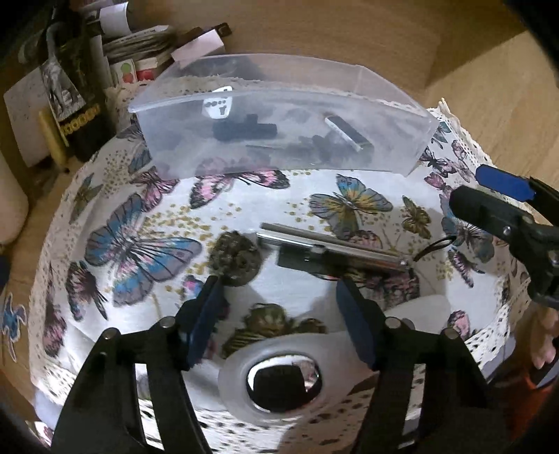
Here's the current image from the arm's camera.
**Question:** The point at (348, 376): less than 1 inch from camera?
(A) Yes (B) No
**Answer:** (B)

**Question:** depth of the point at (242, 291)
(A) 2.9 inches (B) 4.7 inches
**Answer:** (B)

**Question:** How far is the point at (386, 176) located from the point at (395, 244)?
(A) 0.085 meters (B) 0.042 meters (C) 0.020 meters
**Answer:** (A)

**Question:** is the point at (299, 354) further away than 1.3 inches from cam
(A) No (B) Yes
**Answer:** (B)

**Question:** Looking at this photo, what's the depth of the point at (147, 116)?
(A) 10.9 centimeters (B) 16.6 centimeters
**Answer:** (A)

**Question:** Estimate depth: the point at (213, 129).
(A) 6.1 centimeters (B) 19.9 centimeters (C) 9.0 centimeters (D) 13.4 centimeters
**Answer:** (D)

